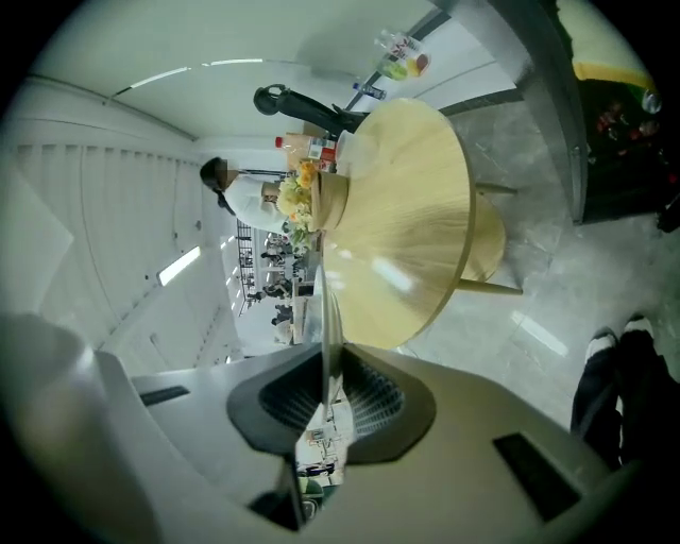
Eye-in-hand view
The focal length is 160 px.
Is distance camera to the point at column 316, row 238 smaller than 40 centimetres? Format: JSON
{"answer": false}
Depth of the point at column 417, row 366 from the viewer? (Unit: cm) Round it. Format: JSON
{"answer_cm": 7}
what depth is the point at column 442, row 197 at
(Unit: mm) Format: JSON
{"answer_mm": 161}
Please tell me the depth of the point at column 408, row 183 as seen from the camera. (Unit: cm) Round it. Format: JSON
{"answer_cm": 22}
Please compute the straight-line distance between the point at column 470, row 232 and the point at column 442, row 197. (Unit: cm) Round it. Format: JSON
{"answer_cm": 5}
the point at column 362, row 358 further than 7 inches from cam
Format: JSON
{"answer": false}
